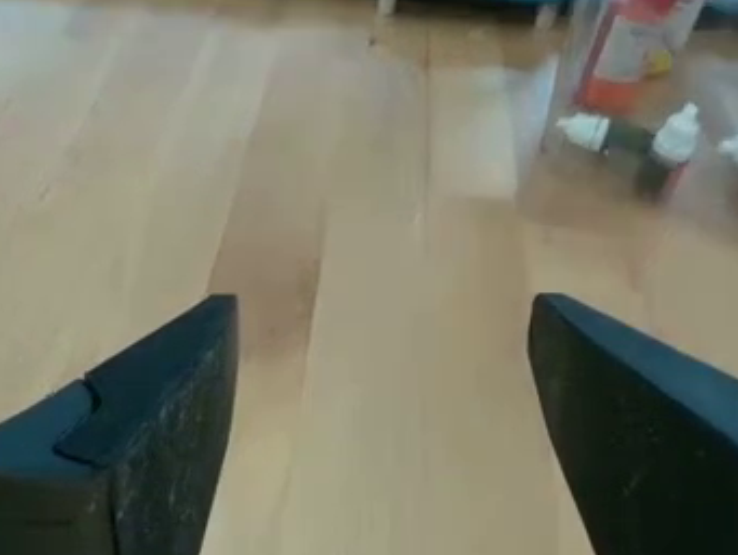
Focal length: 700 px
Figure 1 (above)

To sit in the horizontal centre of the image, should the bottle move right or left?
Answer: left
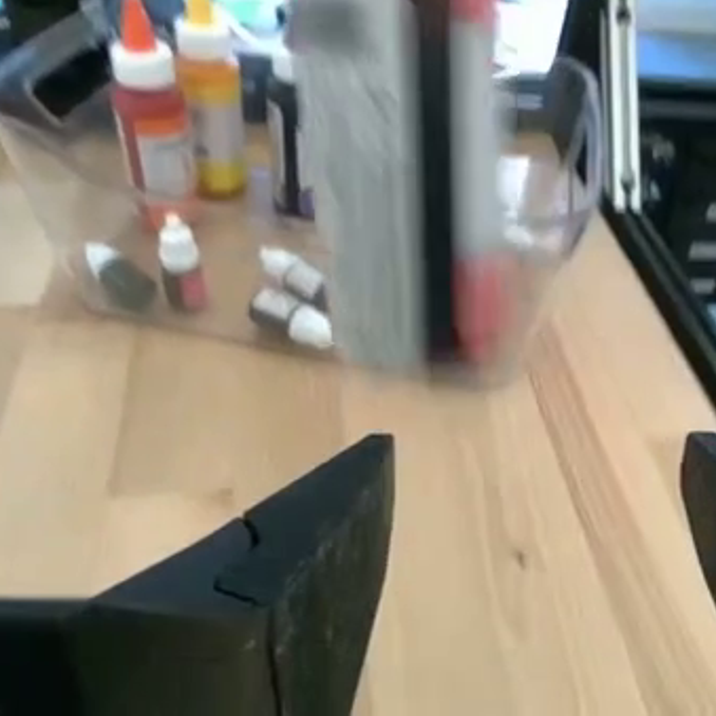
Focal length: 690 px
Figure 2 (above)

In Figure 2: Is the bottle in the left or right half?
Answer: left
